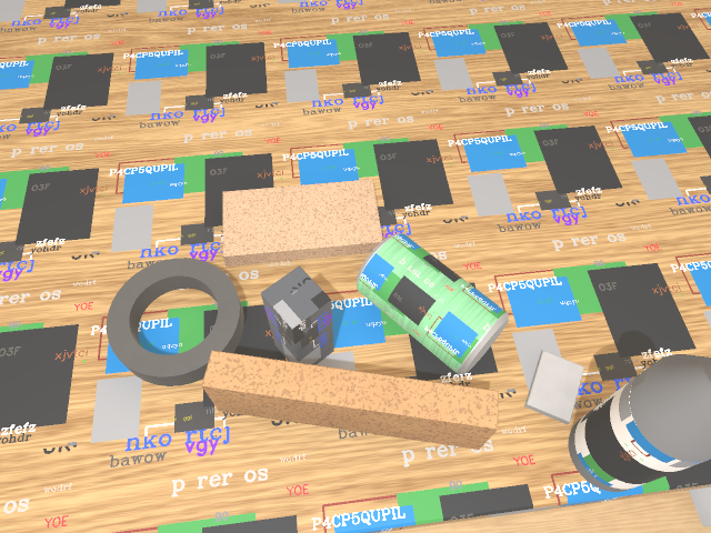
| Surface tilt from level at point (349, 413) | 90 deg |
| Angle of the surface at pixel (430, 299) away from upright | 68 deg |
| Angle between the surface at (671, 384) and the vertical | 25 deg |
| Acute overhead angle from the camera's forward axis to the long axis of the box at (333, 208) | 82 deg |
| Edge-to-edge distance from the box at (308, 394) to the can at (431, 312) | 1 inch |
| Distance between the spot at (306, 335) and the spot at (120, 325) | 7 inches |
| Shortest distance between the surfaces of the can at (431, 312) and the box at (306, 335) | 2 inches |
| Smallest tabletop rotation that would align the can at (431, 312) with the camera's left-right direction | 43 deg |
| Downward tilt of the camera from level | 60 deg |
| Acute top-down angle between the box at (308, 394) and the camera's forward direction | 83 deg |
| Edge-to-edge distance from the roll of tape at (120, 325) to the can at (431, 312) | 4 inches |
